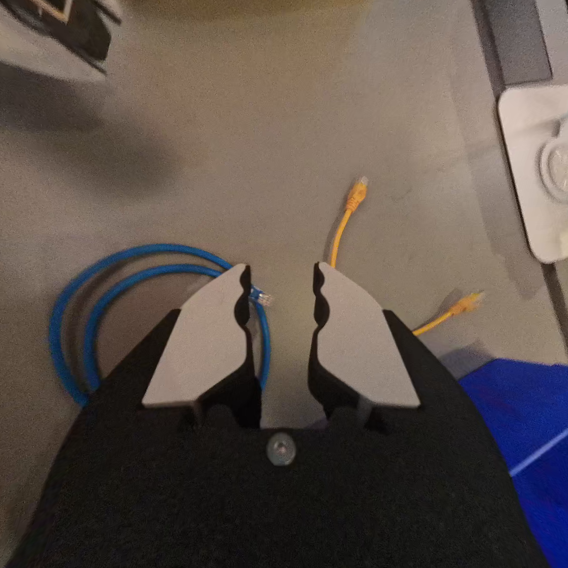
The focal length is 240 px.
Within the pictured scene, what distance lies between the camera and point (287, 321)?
0.741 ft

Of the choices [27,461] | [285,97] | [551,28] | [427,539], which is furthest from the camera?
[551,28]

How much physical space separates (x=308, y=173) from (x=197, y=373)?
0.222 metres

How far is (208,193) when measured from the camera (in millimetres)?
213

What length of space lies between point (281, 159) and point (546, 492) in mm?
484

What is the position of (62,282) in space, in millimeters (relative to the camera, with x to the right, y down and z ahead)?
(-171, -1, 184)

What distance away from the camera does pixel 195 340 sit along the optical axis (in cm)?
7.9

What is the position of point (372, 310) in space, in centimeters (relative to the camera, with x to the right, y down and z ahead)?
(3.4, 1.0, 9.3)

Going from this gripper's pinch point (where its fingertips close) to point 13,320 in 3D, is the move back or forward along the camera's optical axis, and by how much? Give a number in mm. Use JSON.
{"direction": "forward", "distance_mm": 32}

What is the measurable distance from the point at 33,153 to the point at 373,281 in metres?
0.309

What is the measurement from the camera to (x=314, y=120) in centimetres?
24.1

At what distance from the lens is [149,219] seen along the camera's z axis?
20.1 centimetres

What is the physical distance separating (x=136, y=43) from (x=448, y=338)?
0.413 metres

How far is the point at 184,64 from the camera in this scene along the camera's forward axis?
211mm

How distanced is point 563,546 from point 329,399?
0.410m

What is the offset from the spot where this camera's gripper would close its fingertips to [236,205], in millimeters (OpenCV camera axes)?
(-43, -62, 76)

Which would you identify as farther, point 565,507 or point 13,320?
point 565,507

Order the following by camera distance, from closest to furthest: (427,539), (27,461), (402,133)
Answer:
1. (427,539)
2. (27,461)
3. (402,133)

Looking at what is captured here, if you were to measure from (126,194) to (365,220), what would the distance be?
0.223 meters

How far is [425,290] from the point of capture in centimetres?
26.4

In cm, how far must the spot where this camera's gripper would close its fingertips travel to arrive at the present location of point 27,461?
23.4

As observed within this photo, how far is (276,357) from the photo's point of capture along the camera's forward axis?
0.727ft

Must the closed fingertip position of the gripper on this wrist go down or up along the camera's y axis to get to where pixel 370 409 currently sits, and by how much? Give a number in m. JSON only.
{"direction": "down", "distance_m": 0.042}

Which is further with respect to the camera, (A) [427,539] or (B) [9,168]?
(B) [9,168]

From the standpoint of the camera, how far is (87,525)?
0.130 ft

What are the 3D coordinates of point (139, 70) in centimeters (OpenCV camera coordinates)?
(-12.3, -18.1, 20.2)

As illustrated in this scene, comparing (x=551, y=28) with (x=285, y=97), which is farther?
(x=551, y=28)
